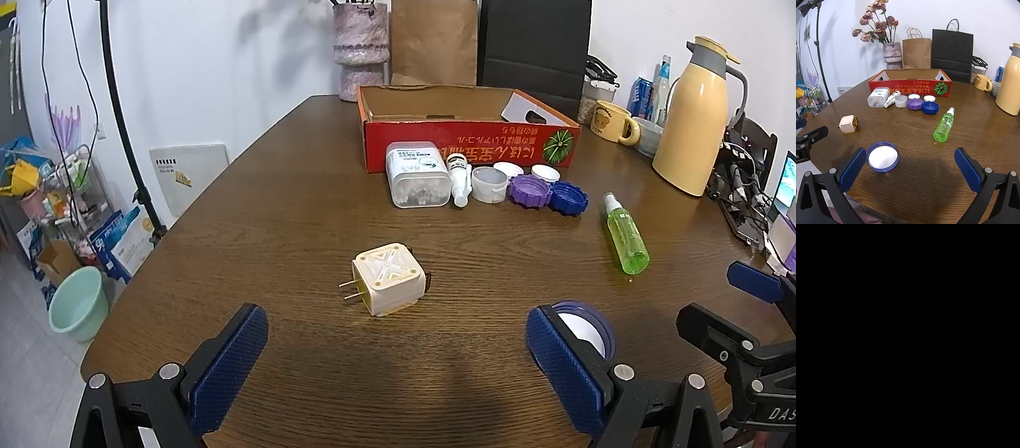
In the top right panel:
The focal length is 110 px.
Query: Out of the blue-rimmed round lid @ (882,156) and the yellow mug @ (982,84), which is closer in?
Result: blue-rimmed round lid
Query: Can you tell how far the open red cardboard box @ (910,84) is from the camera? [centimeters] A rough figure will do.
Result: 38
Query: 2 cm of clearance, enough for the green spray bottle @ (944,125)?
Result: no
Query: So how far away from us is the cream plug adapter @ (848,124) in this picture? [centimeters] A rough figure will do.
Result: 24
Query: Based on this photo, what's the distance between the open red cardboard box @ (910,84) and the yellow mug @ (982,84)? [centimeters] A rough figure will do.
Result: 42
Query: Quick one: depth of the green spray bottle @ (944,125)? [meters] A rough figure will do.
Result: 0.23
